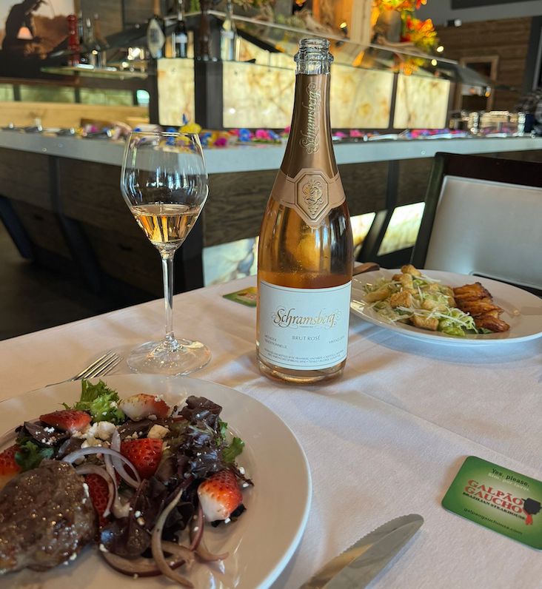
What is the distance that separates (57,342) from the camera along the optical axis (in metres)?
0.75

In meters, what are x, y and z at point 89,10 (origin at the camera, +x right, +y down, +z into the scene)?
(-2.03, -3.19, 5.93)

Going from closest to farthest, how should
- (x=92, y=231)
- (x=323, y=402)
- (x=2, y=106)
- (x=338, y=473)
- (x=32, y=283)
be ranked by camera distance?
1. (x=338, y=473)
2. (x=323, y=402)
3. (x=92, y=231)
4. (x=32, y=283)
5. (x=2, y=106)

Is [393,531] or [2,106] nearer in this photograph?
[393,531]

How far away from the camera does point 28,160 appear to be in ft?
10.2

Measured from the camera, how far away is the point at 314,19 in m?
4.69

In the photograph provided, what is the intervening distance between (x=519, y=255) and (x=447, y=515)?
40.4 inches

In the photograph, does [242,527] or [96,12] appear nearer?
[242,527]

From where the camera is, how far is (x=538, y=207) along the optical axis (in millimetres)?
1275

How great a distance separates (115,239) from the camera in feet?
9.02

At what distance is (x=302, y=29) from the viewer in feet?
12.9

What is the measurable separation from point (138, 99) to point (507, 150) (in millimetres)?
4467

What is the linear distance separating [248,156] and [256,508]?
1977 millimetres

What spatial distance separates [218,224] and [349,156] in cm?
98

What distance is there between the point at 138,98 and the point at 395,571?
22.6ft

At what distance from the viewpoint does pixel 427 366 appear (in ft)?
2.33

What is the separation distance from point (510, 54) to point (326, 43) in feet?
32.7

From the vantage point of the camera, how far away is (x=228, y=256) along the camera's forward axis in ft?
7.70

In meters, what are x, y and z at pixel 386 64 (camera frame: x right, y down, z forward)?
(0.93, -1.84, 4.21)

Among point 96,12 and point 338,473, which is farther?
point 96,12

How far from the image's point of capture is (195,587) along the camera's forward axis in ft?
1.07

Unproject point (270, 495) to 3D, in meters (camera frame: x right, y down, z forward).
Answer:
(0.00, 0.15, 0.40)

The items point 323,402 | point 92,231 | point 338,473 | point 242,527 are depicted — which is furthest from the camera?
point 92,231
